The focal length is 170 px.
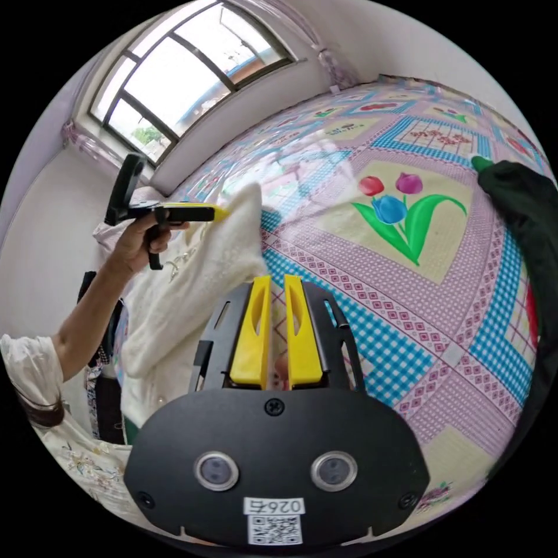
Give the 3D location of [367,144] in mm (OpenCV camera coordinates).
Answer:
(190, -293, 260)

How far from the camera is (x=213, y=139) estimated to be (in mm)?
1262

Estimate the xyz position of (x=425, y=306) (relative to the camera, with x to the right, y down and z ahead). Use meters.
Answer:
(0.137, 0.025, 0.118)

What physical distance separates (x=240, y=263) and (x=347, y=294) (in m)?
0.149

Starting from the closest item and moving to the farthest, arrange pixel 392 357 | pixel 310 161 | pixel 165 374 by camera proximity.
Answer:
pixel 392 357, pixel 165 374, pixel 310 161

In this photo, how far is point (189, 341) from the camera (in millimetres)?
234

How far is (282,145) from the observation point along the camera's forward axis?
1.588ft

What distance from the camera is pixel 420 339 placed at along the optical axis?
0.110 meters

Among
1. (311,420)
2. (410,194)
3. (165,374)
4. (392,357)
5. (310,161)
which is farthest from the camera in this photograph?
(310,161)

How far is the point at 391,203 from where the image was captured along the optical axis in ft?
0.588

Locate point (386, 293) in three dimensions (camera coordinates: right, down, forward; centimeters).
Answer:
(10.7, 1.4, 14.4)

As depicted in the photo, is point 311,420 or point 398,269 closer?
point 311,420

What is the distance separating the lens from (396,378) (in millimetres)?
107

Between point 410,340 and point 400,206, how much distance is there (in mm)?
166

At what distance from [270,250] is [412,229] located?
204mm

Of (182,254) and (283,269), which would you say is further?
(182,254)

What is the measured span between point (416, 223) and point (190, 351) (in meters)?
0.358

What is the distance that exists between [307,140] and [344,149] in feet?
0.630

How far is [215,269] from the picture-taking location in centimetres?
24.3

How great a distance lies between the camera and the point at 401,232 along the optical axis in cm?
15.9

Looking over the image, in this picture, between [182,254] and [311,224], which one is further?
[182,254]

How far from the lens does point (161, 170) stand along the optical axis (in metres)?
1.469

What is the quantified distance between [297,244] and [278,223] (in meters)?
0.070
